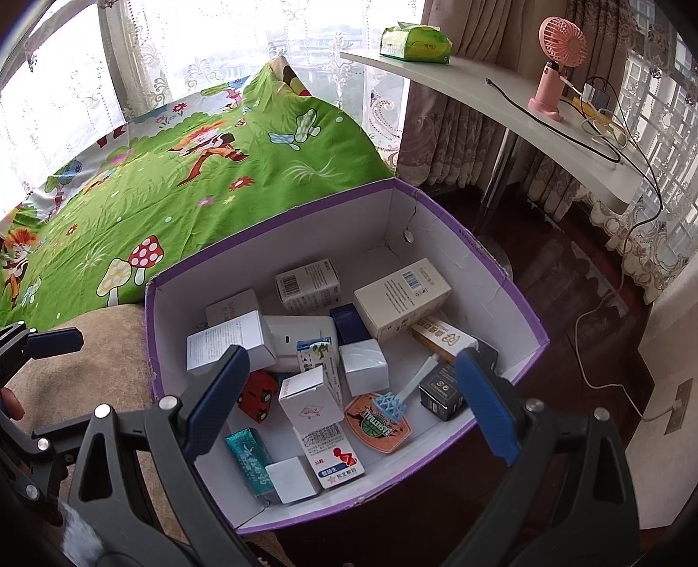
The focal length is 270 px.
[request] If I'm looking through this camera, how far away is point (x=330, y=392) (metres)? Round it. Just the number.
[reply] 0.19
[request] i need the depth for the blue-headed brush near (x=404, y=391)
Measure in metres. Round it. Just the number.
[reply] 0.26
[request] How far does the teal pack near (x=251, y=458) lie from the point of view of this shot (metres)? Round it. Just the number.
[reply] 0.20
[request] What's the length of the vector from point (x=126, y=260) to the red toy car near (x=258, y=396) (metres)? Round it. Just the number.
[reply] 0.23
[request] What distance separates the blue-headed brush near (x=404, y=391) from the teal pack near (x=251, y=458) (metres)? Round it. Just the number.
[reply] 0.17
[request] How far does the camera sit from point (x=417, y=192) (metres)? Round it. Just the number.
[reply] 0.28
